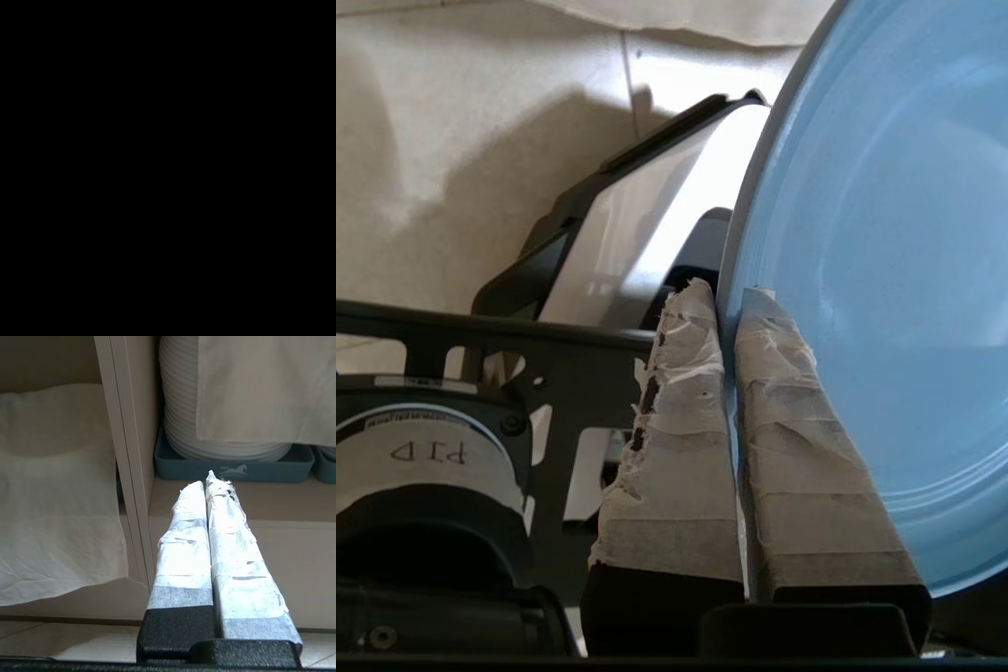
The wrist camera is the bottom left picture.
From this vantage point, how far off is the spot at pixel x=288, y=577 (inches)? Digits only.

19.7

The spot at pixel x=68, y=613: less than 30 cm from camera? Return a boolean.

false

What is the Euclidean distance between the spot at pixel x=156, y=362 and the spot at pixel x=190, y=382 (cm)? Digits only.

10.3

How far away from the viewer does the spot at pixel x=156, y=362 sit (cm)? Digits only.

47.6

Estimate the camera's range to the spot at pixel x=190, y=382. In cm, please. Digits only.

40.8

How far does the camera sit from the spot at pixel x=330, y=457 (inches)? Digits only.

18.3

